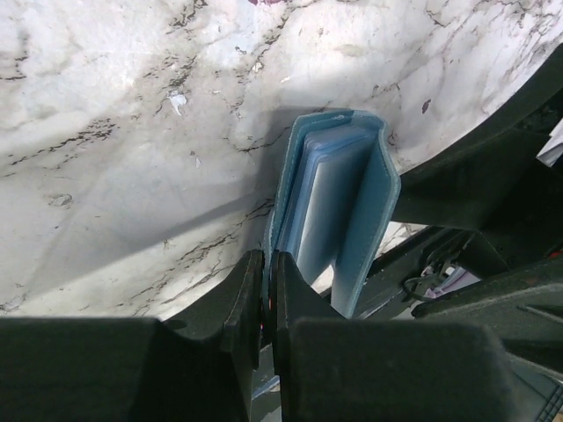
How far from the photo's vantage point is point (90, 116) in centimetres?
10.8

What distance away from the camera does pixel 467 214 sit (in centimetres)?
18.7

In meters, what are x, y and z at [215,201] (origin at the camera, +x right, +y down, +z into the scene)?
(-0.032, -0.006, 0.159)

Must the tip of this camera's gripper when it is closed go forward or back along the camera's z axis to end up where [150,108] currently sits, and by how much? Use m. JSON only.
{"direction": "back", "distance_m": 0.030}

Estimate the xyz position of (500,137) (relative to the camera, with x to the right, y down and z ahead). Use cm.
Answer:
(10.1, -3.6, 15.9)

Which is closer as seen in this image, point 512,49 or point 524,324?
point 524,324

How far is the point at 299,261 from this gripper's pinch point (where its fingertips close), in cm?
2.1

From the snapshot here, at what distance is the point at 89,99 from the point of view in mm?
106

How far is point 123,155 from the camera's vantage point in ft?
0.399

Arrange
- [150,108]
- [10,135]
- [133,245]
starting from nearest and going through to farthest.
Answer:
[10,135] → [150,108] → [133,245]

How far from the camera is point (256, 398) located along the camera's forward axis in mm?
307

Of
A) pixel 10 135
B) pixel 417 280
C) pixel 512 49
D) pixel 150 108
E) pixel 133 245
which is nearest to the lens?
pixel 10 135

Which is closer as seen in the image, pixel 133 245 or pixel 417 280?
pixel 133 245

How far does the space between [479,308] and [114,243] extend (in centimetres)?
13.9

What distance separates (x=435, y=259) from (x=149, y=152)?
363mm

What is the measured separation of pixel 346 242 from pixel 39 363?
6.40 inches

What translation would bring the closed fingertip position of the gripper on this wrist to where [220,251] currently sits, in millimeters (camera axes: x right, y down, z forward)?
(-27, 0, 31)

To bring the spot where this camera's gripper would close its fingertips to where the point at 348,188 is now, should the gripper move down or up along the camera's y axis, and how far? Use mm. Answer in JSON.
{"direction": "up", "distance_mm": 32}

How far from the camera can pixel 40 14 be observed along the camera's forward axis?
89 millimetres

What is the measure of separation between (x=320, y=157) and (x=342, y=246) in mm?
64

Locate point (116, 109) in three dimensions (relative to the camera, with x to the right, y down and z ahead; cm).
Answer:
(-5.5, -3.5, 11.2)

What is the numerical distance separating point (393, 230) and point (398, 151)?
0.091 m

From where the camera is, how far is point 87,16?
0.095 meters

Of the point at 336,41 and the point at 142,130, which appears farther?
the point at 336,41

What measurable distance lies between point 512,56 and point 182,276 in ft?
0.965

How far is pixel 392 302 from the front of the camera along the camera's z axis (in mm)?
408

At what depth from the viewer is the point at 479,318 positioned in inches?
4.83
